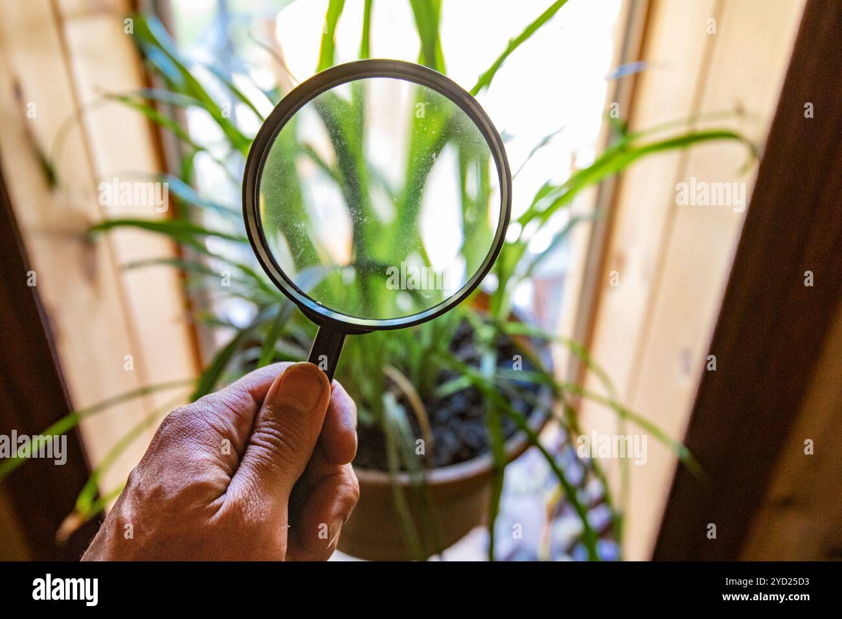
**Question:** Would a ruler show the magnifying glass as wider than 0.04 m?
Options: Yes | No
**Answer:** Yes

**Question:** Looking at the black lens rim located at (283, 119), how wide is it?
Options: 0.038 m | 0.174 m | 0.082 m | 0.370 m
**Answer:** 0.082 m

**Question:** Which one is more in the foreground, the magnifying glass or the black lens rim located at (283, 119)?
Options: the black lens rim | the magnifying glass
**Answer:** the black lens rim

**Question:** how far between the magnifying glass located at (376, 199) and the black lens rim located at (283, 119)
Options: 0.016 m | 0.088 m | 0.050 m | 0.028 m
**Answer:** 0.050 m

